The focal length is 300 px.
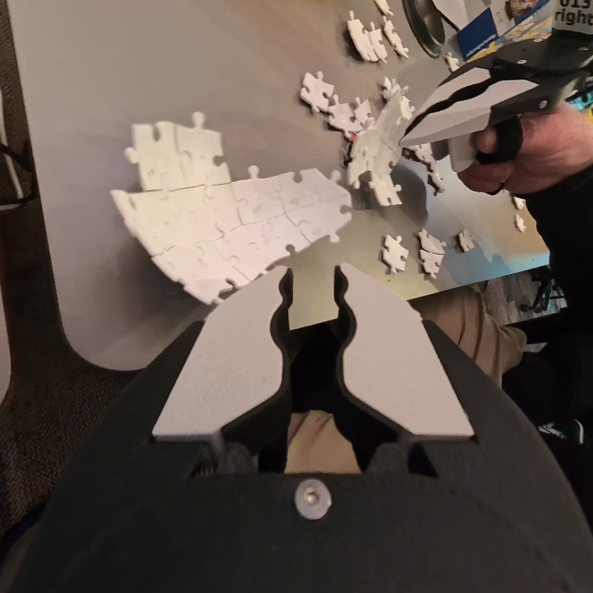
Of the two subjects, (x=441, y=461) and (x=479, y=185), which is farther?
(x=479, y=185)

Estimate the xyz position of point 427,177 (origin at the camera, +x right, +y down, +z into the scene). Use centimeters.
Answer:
(14.9, -13.4, 32.3)

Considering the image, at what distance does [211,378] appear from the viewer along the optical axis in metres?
0.076

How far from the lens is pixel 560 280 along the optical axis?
0.370 metres

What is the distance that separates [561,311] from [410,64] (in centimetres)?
42.5

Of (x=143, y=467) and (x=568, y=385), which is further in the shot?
(x=568, y=385)

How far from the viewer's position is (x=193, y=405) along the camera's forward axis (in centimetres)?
7.0

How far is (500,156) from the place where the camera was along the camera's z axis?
0.234 m

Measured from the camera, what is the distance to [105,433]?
66mm

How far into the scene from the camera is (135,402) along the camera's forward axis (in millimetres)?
72

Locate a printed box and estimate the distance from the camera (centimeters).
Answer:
(508,10), 40.5 centimeters

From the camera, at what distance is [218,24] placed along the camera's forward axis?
0.188 m

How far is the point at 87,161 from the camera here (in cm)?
13.6

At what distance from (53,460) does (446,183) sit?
0.862m

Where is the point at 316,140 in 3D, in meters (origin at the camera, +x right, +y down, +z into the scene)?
(0.016, -0.119, 0.224)

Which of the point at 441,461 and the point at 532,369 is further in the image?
the point at 532,369

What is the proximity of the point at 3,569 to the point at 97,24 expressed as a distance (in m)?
0.829

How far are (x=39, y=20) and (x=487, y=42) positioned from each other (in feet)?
1.885
